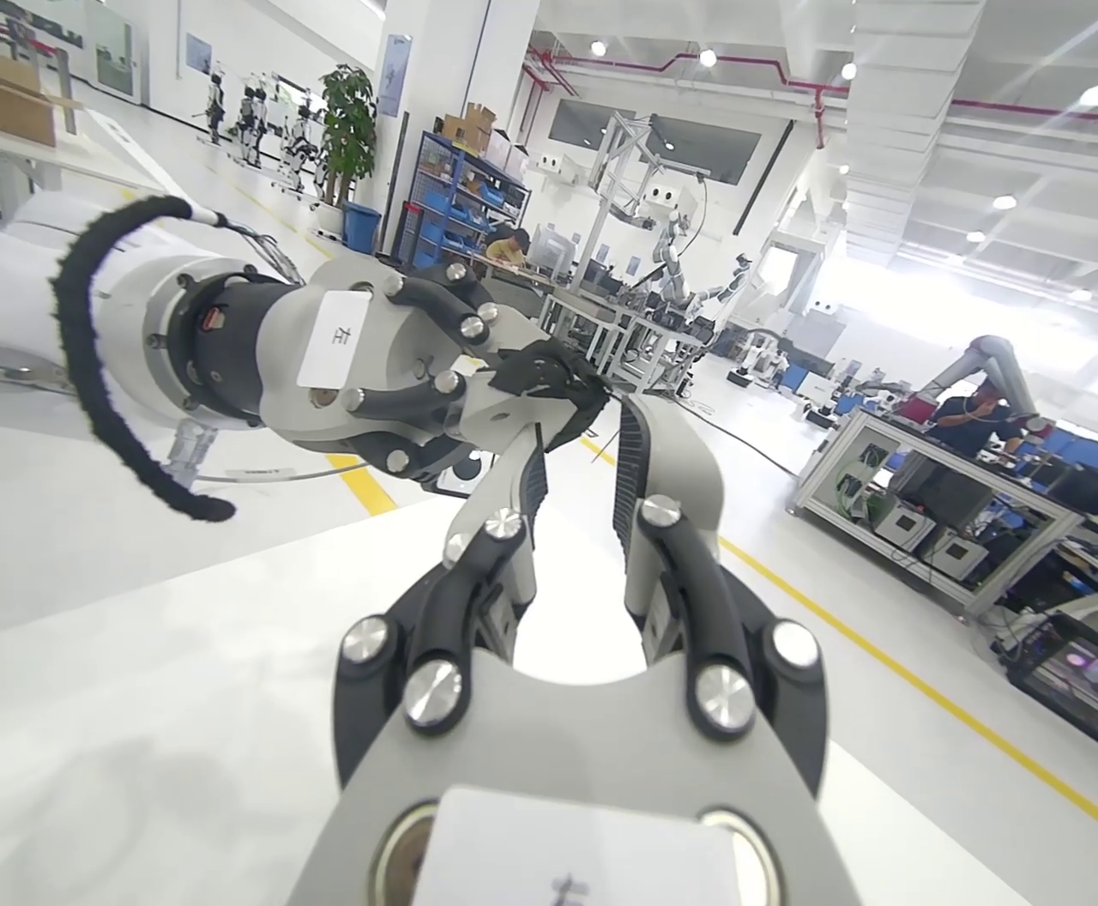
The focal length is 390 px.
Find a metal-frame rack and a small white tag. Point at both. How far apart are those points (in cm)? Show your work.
Metal-frame rack: pixel (459, 196), depth ~ 472.1 cm
Small white tag: pixel (337, 329), depth ~ 13.8 cm
Gap across the image ~ 311.8 cm
Depth gap = 472.1 - 13.8 = 458.3 cm
Distance = sqrt(gap across the image**2 + depth gap**2) = sqrt(311.8**2 + 458.3**2) = 554.3 cm
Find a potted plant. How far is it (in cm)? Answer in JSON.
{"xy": [348, 93], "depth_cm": 427.9}
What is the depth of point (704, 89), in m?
5.754
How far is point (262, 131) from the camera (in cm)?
544.1
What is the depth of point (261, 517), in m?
1.191
